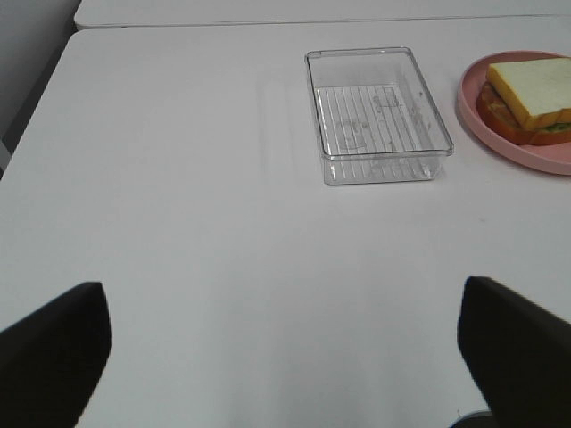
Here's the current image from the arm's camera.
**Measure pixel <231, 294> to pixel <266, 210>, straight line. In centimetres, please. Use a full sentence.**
The distance of pixel <231, 294> from pixel <266, 210> is about 9.9 cm.

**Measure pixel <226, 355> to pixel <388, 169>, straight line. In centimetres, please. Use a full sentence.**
The distance of pixel <226, 355> from pixel <388, 169> is about 24.6 cm.

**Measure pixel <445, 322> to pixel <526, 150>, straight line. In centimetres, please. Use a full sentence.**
The distance of pixel <445, 322> from pixel <526, 150> is about 24.8 cm.

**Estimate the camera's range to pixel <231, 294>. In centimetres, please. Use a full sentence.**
The camera sees pixel <231, 294> at a depth of 39.4 cm.

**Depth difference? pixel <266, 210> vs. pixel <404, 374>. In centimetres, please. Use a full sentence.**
The range offset of pixel <266, 210> beyond pixel <404, 374> is 10.6 cm.

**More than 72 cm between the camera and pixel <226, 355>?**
No

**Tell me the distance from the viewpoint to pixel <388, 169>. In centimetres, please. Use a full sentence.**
From the viewpoint of this photo, pixel <388, 169> is 46.5 cm away.

